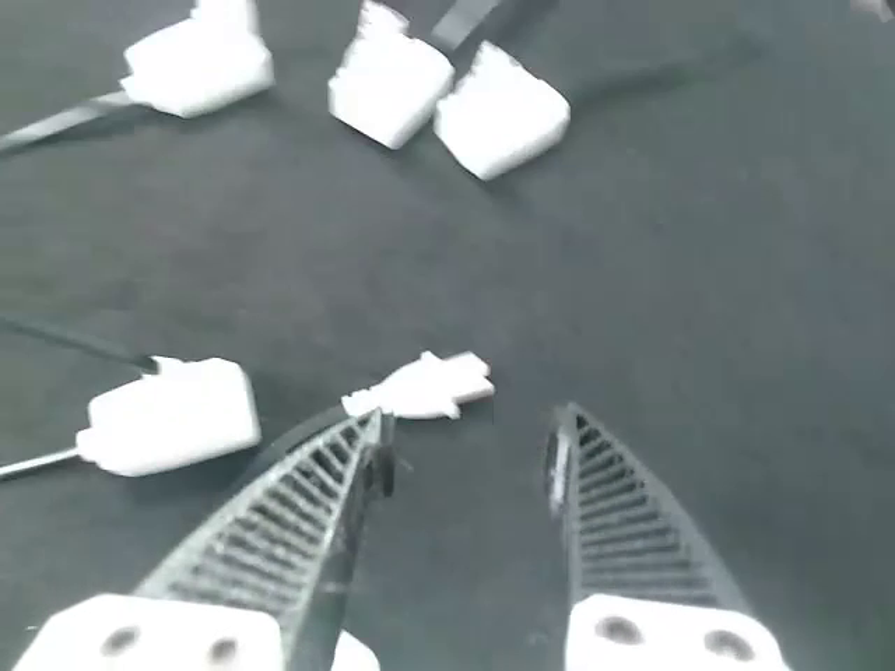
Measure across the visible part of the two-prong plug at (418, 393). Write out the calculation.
Real size ≈ 2.3 cm
Endpoints: (418, 359), (418, 418)
Size in pixels = 418 - 359 = 59 px
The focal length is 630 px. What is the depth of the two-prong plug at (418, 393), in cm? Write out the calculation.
Depth = focal length · real size / size in pixels = 630 · 2.3 / 59 = 24.6 cm
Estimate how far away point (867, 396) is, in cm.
25.4
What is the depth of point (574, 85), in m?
0.299
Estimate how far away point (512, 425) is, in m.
0.242
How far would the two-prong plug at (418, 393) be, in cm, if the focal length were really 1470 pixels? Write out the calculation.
Depth = focal length · real size / size in pixels = 1470 · 2.3 / 59 = 57.3 cm
